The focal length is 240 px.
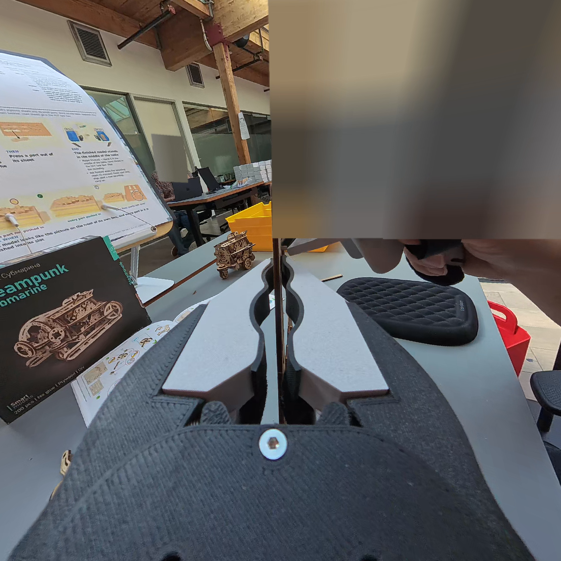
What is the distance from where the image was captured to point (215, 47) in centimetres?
401.3

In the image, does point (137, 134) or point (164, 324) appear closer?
point (164, 324)

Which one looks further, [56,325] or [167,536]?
[56,325]

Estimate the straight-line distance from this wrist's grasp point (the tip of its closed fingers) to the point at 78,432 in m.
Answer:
0.305

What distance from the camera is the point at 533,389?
345 mm

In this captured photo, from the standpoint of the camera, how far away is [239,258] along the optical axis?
1.819 ft

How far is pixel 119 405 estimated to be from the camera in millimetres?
62

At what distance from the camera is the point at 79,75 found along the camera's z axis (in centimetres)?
334.6

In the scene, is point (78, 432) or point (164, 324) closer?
point (78, 432)

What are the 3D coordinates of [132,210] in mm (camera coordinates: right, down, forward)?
(-306, -145, 487)

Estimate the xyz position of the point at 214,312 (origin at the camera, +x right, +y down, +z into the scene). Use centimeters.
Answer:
(-2.6, 1.3, 9.1)

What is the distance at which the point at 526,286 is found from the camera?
0.183 metres

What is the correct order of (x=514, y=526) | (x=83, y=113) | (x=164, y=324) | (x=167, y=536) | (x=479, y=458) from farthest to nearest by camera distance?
1. (x=83, y=113)
2. (x=164, y=324)
3. (x=479, y=458)
4. (x=514, y=526)
5. (x=167, y=536)

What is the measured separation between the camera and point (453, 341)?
0.273m

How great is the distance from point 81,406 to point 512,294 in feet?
6.575

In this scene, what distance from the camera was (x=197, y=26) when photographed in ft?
12.944

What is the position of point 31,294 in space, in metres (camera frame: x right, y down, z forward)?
(-0.303, 0.018, 0.286)

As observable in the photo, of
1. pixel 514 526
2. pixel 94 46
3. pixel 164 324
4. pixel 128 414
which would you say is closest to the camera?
pixel 128 414

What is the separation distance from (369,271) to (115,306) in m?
0.451

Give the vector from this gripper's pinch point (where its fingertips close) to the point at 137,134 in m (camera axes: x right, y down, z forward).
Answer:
(-2.559, -2.597, 4.051)

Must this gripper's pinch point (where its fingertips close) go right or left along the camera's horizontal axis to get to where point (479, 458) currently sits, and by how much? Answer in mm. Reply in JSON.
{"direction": "right", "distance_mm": 153}

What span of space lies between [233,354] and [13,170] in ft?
1.739

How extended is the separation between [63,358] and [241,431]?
1.311ft

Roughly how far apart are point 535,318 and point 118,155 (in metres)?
1.887

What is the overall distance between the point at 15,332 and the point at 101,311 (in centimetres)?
8.8

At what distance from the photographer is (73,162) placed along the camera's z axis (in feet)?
1.400

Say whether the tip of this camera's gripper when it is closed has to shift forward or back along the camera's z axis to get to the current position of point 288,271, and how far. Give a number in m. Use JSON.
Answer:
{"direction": "back", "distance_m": 0.033}
